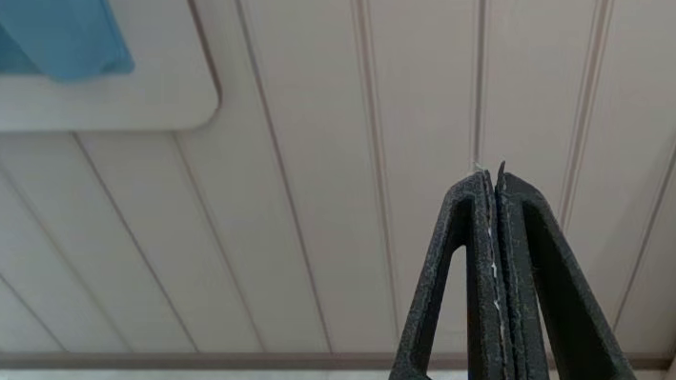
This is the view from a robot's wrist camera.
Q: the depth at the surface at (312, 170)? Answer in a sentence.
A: The surface at (312, 170) appears at a camera distance of 815mm.
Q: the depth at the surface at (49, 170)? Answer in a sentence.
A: The surface at (49, 170) appears at a camera distance of 871mm.
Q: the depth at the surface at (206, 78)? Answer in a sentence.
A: The surface at (206, 78) appears at a camera distance of 715mm.
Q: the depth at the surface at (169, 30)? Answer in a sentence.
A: The surface at (169, 30) appears at a camera distance of 679mm.
